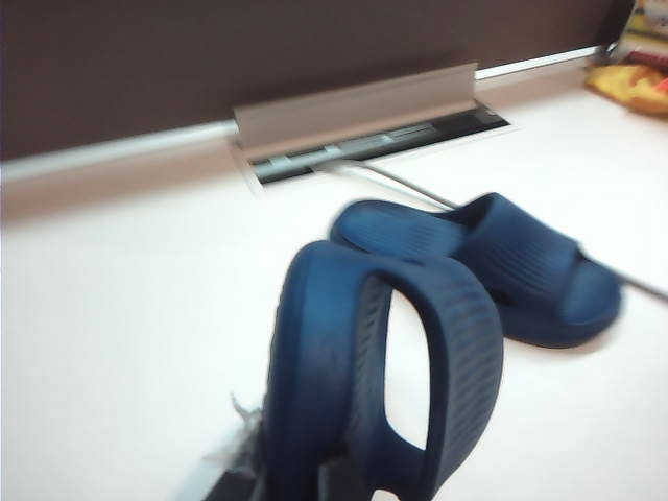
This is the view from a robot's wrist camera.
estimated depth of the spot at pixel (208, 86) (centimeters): 58.6
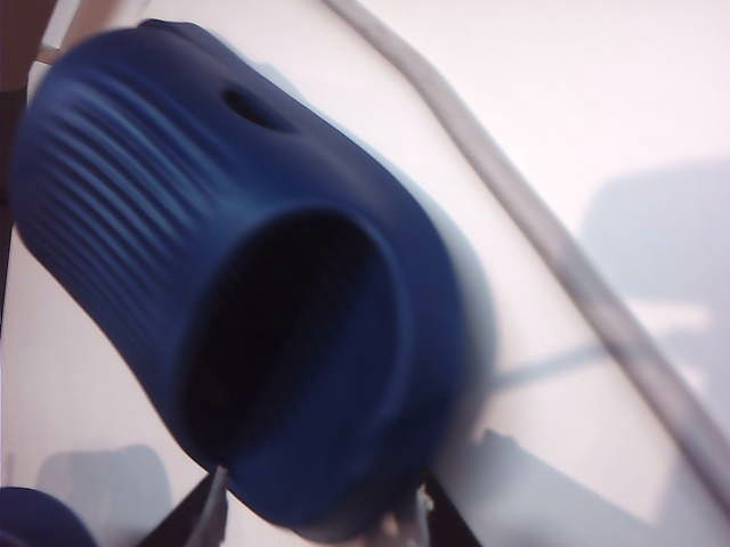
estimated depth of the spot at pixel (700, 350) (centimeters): 9.4
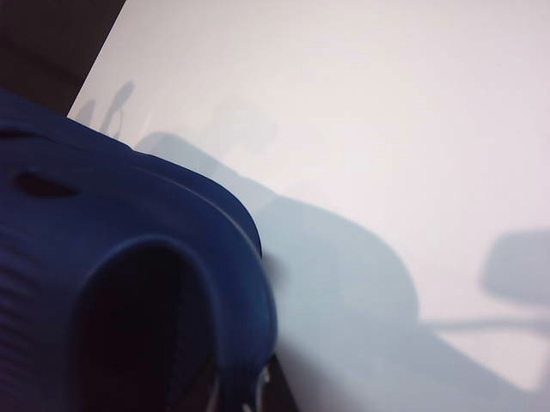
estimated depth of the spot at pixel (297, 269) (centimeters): 23.4
